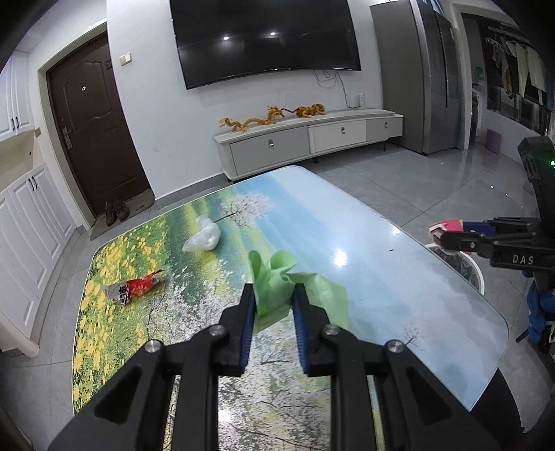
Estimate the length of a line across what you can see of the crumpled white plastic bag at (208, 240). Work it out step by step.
Actual size ≈ 4.0 cm
Opposite edges: (194, 233), (217, 244)
Size in pixels = sqrt((217 - 194)^2 + (244 - 233)^2) = 25 px
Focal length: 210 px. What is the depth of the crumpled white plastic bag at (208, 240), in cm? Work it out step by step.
Distance = focal length * actual size / size in pixels = 210 * 4.0 / 25 = 33.6 cm
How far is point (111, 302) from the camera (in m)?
0.270
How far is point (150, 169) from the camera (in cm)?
138.7
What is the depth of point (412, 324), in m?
0.182
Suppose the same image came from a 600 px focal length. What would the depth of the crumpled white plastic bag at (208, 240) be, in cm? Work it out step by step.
Distance = focal length * actual size / size in pixels = 600 * 4.0 / 25 = 96.0 cm
